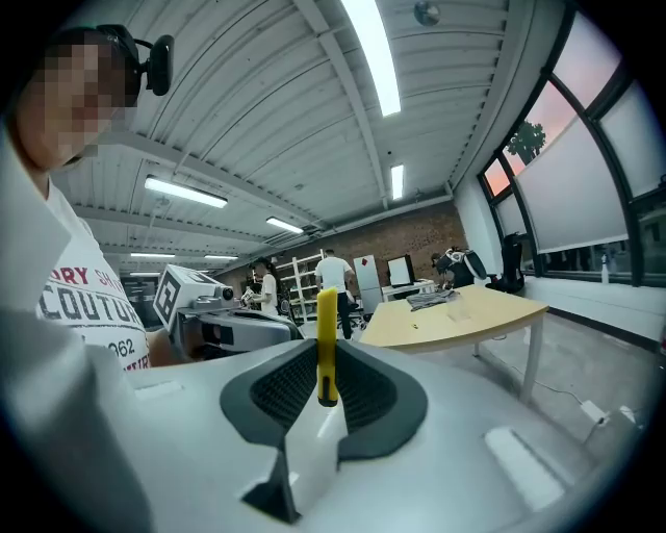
Depth estimate for the spot at pixel 385,268, please.
Roughly 459 centimetres
which is deeper the spot at pixel 199,176 or the spot at pixel 423,323
The spot at pixel 199,176
Calculate the distance from the spot at pixel 401,175 to the spot at pixel 358,293.
Roughly 348 centimetres
The spot at pixel 401,175: less than 100 centimetres from camera? Yes or no?
No
The spot at pixel 366,144 closer than the spot at pixel 358,293? Yes or no?
Yes
